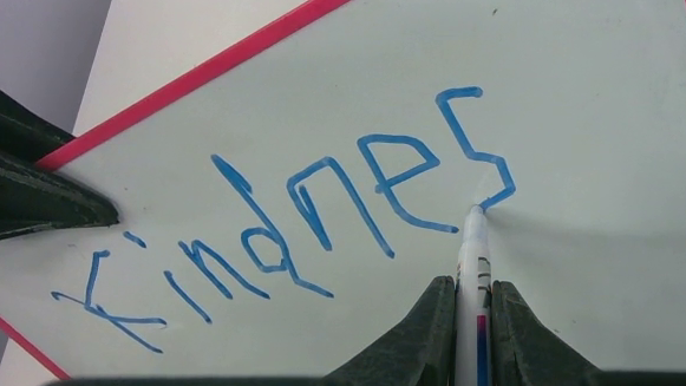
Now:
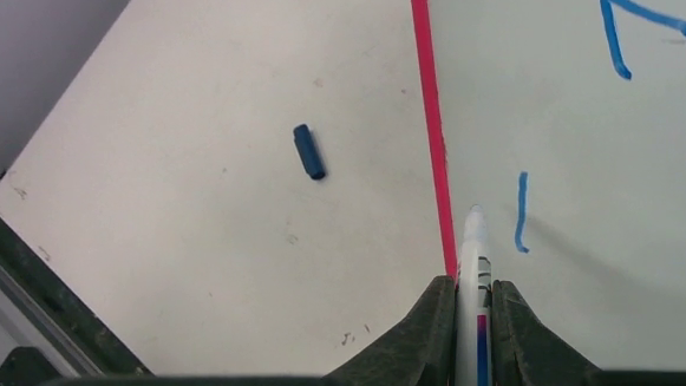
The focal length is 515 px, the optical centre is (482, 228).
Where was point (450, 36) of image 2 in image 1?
[65, 360]
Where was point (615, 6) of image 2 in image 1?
[121, 321]
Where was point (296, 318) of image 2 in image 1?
out of view
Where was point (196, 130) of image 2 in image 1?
out of view
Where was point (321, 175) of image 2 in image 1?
out of view
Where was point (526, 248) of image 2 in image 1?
out of view
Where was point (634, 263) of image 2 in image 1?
out of view
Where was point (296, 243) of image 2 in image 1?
out of view
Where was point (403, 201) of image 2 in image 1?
out of view
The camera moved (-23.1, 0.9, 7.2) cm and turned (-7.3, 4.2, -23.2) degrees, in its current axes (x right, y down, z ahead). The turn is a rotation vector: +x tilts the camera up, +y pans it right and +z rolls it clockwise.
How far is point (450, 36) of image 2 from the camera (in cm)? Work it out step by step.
In image 1: (65, 360)
Lens distortion: too large to triangulate
Depth by eye ≈ 18.0 cm
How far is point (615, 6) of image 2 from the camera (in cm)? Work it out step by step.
In image 1: (121, 321)
Lens distortion: small
Corrected for the turn = (121, 321) rotated by (7.3, -4.2, 23.2) degrees = (66, 94)
Shift in x = 66 - 615 = -549 px
Pixels from centre = 66 - 482 = -416 px
Depth = (focal length · move right - pixels from centre · move ahead) / shift = (515 · (-23.1) - (-416) · 7.2) / (-549) = (-11896.5 - (-2995.2)) / (-549) = -8901.3 / (-549) = 16.2 cm
